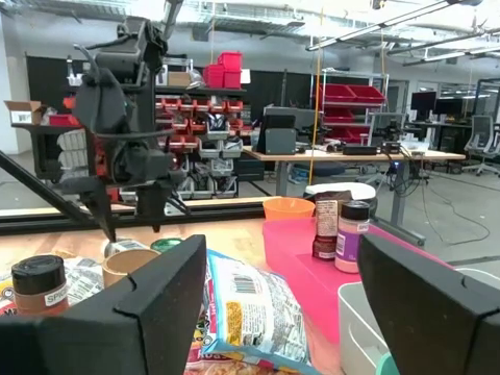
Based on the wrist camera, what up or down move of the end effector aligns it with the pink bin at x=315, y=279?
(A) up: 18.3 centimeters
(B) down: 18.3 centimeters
B
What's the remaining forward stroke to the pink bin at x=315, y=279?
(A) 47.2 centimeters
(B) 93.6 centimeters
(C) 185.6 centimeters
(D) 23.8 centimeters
D
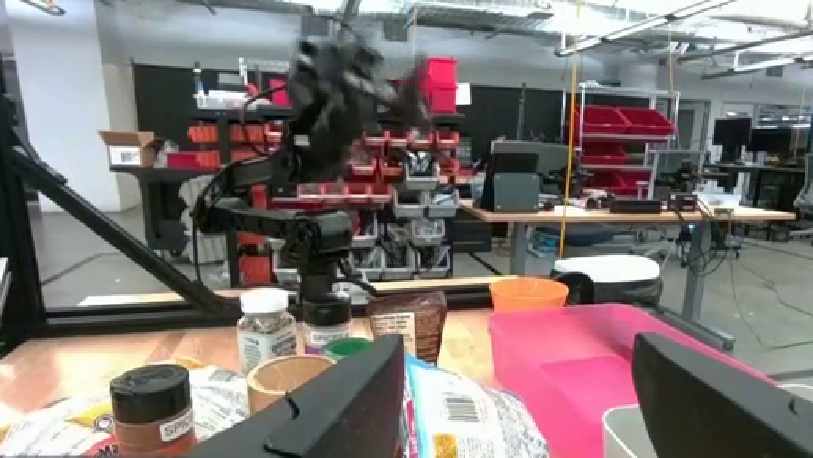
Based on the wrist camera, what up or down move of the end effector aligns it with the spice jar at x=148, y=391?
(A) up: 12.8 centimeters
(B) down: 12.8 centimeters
B
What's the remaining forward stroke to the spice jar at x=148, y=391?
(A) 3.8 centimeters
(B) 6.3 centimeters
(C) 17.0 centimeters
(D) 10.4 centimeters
C
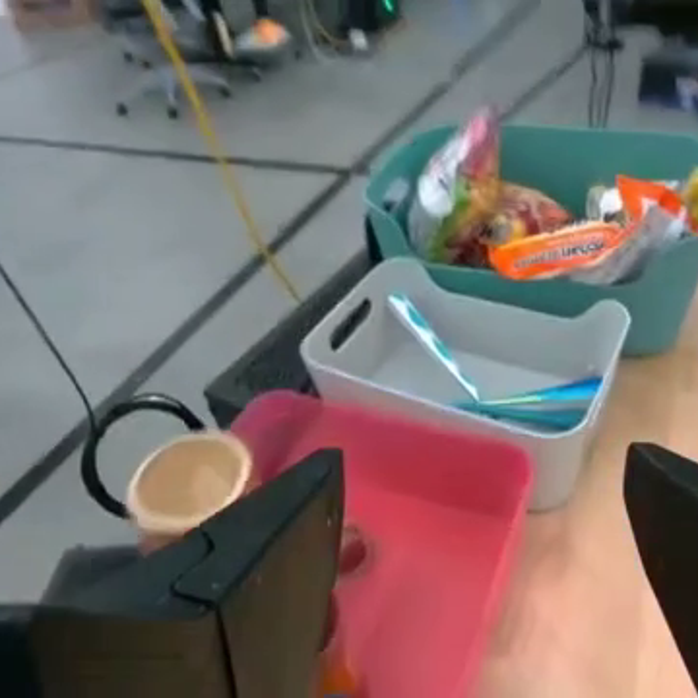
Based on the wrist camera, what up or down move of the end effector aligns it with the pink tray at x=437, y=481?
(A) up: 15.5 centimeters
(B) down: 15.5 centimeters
B
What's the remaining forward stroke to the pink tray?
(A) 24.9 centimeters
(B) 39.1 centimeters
A
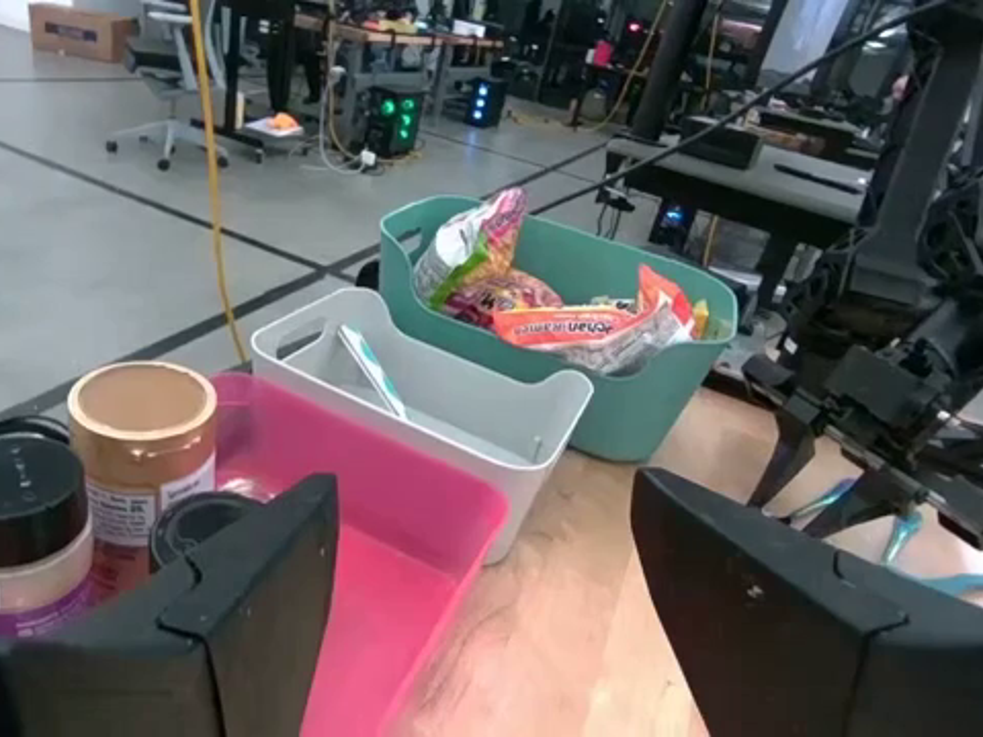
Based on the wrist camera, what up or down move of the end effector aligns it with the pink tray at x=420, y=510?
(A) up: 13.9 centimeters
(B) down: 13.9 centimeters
B
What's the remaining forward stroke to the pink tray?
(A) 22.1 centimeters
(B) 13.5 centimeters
A
